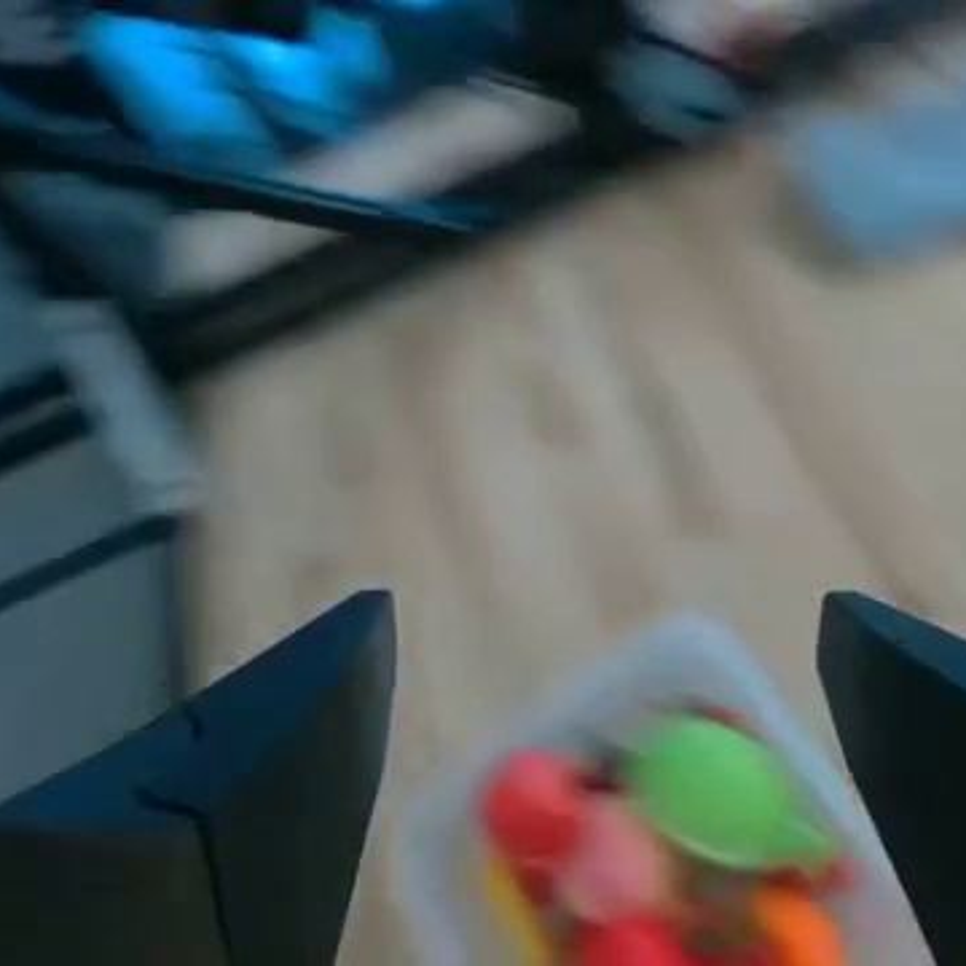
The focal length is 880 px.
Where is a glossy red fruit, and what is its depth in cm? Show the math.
Location: (532, 795)
Edges: (533, 752), (533, 862)
Apparent size = 862 - 752 = 110 px
Actual size ≈ 4.4 cm
Distance from the camera = focal length * actual size / apparent size = 880 * 4.4 / 110 = 35.2 cm
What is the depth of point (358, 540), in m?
0.518
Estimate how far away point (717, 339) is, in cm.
50.9
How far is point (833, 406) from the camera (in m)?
0.466
